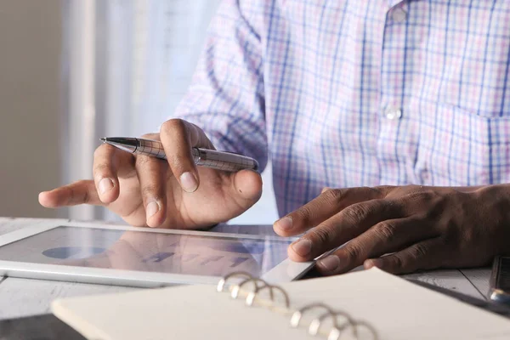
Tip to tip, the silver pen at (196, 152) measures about 13 cm.
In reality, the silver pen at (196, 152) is 1 cm wide.
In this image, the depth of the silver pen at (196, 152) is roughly 78 cm.
